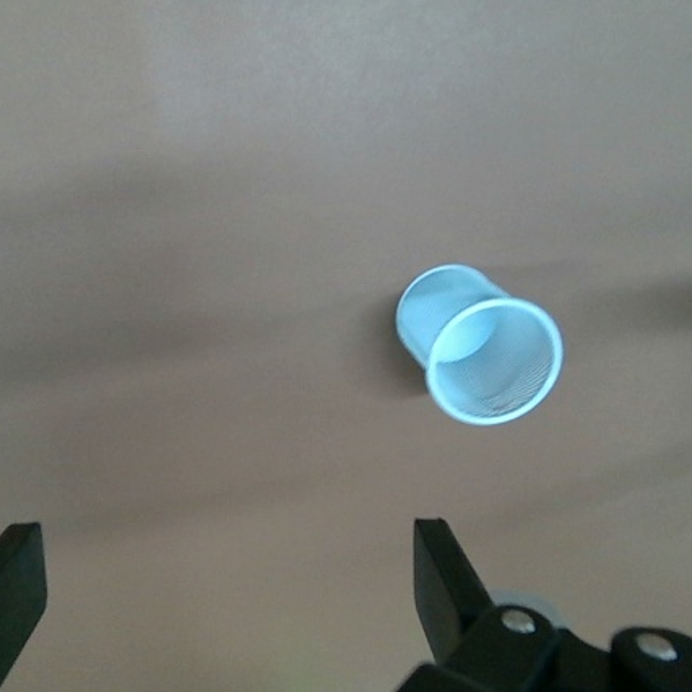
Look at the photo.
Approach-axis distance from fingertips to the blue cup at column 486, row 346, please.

13.1 in along the approach axis.

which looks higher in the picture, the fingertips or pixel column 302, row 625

The fingertips are higher in the picture.

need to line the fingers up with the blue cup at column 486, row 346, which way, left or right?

right

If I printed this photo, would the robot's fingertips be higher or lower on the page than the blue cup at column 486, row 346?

The robot's fingertips are lower in the photo.

